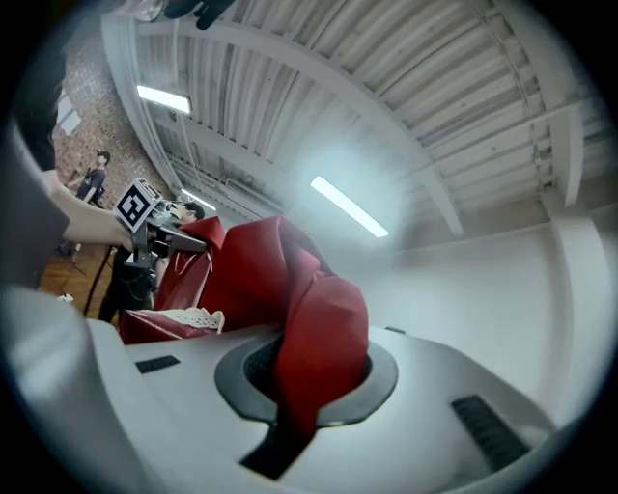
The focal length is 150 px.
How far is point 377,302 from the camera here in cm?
238.3

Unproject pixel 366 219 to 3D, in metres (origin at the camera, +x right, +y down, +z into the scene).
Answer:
(0.704, -0.303, 1.703)

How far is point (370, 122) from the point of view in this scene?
962mm

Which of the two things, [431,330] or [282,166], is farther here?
[282,166]

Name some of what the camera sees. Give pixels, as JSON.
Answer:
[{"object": "thicker wad", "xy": [320, 339]}]

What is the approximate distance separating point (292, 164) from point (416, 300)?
9.210 feet

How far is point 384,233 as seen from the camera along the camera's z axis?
178.3 cm

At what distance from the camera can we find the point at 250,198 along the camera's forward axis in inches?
113.10

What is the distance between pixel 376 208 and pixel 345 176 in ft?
2.567

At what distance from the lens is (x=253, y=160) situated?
82.09 inches

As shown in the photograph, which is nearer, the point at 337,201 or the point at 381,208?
the point at 337,201

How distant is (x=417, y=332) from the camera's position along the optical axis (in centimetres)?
153.9

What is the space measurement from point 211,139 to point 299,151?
1.532 metres

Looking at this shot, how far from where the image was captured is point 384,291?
7.728 ft

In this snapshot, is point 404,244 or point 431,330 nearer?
point 431,330

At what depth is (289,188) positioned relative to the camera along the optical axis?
7.641 feet

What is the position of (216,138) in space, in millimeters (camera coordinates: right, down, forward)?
(-1521, -1743, 1831)

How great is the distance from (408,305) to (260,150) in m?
3.333
